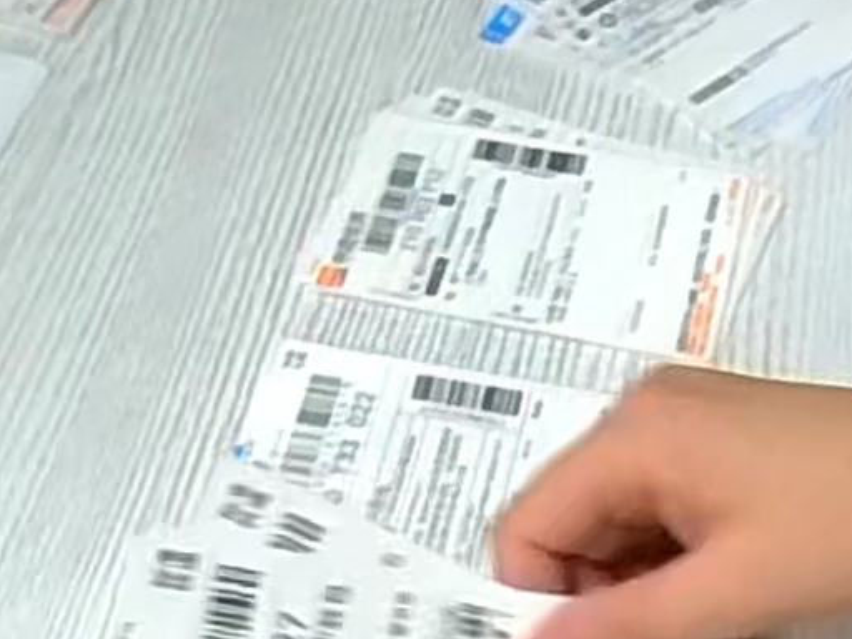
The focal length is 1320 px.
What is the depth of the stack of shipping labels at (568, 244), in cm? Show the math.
Edge pixels: (339, 183), (754, 266)
Real size ~ 13.8 cm
Apparent size = sqrt((754 - 339)**2 + (266 - 183)**2) = 423 px
Distance = focal length * real size / apparent size = 1320 * 13.8 / 423 = 43.1 cm
